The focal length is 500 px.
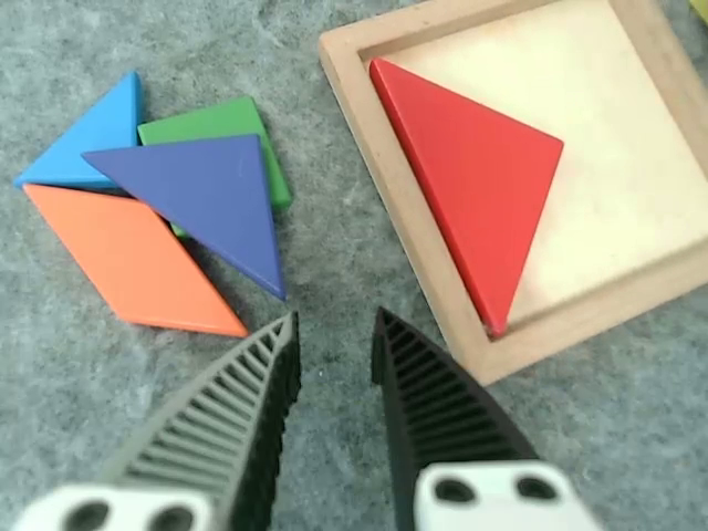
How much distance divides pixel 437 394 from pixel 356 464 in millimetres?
52

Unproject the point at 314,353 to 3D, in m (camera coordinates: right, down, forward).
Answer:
(-0.010, 0.024, 0.140)

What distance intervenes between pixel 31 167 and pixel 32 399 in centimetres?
6.2

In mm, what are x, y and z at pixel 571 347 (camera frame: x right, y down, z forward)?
(64, 23, 147)

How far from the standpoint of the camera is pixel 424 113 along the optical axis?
154 millimetres

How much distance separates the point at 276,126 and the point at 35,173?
66mm

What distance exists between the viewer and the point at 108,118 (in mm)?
139

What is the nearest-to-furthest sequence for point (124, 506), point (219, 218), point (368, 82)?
point (124, 506)
point (219, 218)
point (368, 82)

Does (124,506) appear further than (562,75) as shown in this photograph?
No

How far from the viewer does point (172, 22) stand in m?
0.15

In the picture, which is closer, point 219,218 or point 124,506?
point 124,506

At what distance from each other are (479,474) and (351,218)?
9.1cm

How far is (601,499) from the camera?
0.14 m

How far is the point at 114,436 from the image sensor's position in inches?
5.15

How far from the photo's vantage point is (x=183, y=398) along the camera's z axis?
9.7 cm

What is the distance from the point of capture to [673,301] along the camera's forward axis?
0.496 feet

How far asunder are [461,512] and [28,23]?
0.584 feet

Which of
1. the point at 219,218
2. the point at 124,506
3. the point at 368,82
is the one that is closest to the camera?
the point at 124,506

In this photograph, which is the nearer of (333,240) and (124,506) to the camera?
(124,506)

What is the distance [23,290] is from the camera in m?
0.14

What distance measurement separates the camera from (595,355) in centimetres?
14.6

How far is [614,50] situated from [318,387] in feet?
0.48

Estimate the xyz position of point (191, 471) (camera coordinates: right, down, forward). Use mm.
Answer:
(-27, 34, 83)
